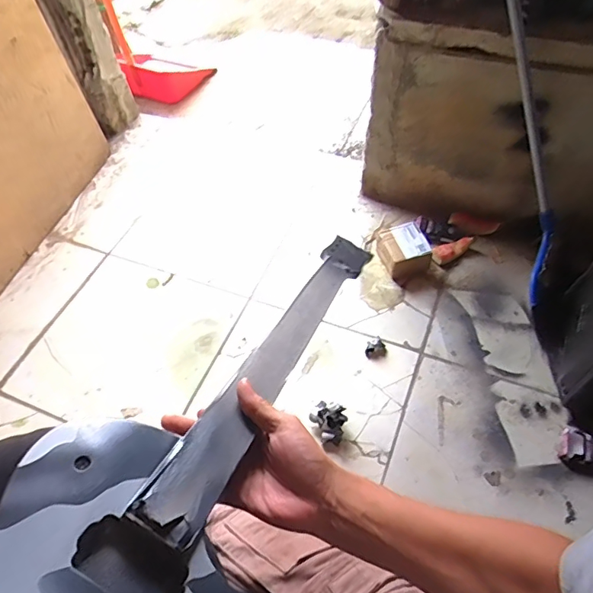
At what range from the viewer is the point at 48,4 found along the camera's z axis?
3.850 ft

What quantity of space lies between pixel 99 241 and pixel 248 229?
15.30 inches

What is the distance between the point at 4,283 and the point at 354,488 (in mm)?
1085

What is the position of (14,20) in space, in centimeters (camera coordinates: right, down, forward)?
(-62.1, -60.8, 105.8)

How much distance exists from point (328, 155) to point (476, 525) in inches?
46.14

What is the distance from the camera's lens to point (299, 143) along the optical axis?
57.32 inches

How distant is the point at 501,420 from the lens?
90.8 centimetres

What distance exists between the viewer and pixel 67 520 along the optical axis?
34.5 cm

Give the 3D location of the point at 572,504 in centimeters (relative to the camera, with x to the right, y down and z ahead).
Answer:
(46.3, 34.9, 80.6)

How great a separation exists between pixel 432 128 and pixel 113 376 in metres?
0.878

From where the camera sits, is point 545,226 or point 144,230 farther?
point 144,230

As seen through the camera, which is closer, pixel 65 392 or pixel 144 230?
pixel 65 392

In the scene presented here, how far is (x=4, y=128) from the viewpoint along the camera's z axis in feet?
3.549

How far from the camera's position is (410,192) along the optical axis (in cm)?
125.9

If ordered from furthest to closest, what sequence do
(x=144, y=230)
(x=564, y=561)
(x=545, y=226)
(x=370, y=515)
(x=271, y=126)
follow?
1. (x=271, y=126)
2. (x=144, y=230)
3. (x=545, y=226)
4. (x=370, y=515)
5. (x=564, y=561)

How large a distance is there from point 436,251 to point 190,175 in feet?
2.376

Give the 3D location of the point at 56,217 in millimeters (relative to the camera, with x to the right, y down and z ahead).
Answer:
(-637, -209, 1270)

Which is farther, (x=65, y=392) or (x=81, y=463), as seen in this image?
(x=65, y=392)

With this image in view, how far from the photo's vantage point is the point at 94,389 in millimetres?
989

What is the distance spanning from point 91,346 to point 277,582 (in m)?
0.708

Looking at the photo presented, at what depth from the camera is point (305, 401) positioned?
3.073 feet

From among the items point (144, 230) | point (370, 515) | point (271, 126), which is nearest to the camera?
point (370, 515)

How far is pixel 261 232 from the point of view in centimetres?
119.7
